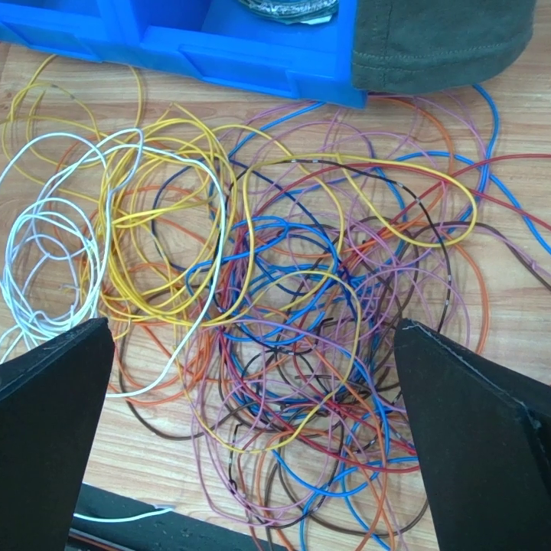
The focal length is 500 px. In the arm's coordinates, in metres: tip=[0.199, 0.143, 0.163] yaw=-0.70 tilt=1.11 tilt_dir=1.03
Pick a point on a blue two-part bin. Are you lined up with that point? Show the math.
Blue two-part bin: at (200, 39)
Going straight down, the gripper lands at: (331, 351)
Error right in the image ≈ -0.062 m
Error up in the image ≈ 0.183 m
Image right, in the arm's axes = (cos(yaw), sin(yaw)) = (cos(-0.70), sin(-0.70)) = (0.765, -0.644)
Image up, in the arm's axes = (-sin(yaw), cos(yaw)) = (0.644, 0.765)
Move = error right × image right + error up × image up = -0.062 × (0.765, -0.644) + 0.183 × (0.644, 0.765) = (0.070, 0.180) m
Goal = tip + move = (0.199, 0.143) + (0.070, 0.180) = (0.269, 0.323) m
Length of the move = √(0.070² + 0.180²) = 0.193 m
Lined up (within 0.02 m)? 0.193 ≥ 0.02, so no
